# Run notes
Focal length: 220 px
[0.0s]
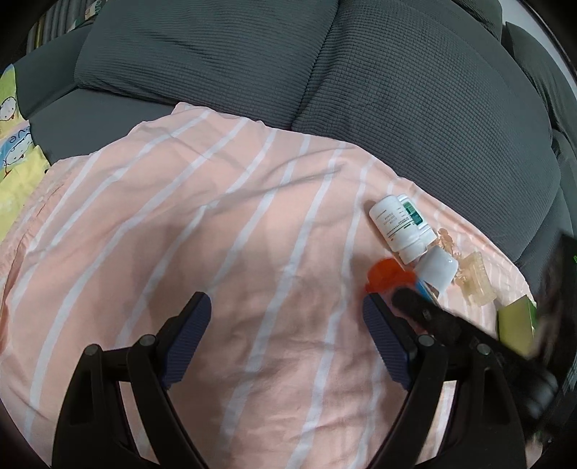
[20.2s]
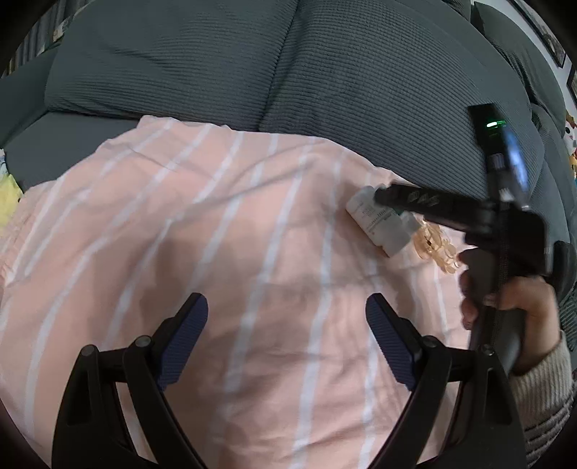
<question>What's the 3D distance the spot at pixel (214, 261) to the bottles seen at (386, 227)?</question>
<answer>177 mm</answer>
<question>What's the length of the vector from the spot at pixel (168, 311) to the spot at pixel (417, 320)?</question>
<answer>232 mm</answer>
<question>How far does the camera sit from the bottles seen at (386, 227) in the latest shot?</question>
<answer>223 mm</answer>
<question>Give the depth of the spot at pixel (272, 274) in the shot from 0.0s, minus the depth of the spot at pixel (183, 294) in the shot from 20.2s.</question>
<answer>34 mm</answer>
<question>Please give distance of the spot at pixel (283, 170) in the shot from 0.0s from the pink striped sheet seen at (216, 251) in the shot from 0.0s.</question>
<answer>146 mm</answer>
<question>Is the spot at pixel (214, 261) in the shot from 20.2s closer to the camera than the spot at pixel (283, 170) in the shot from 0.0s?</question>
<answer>yep</answer>
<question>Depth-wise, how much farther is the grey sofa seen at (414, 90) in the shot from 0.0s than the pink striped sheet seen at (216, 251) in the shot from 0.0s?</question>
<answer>49 mm</answer>
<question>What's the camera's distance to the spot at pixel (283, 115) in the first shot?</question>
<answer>313 mm</answer>
